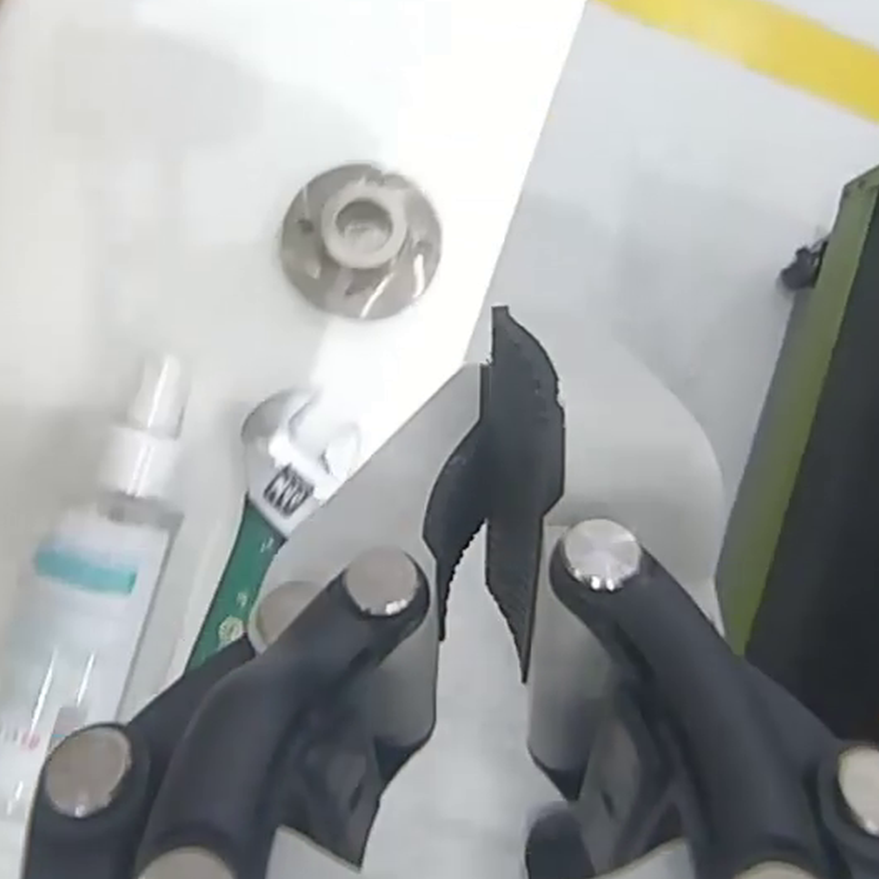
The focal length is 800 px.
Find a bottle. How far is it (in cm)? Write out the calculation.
Position in the image: (99, 563)
Opposite edges: (16, 816), (167, 355)
Span in the image = √((167 - 16)² + (816 - 355)²) = 485 px
Actual span ≈ 13.9 cm
Depth = focal length · actual span / span in the image = 800 · 13.9 / 485 = 22.9 cm
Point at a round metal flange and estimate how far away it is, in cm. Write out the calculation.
Position in the image: (357, 233)
Opposite edges: (285, 216), (436, 267)
Span in the image = √((436 - 285)² + (267 - 216)²) = 159 px
Actual span ≈ 5.6 cm
Depth = focal length · actual span / span in the image = 800 · 5.6 / 159 = 28.2 cm
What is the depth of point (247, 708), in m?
0.071
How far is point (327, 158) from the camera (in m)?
0.293
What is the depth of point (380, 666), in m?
0.081
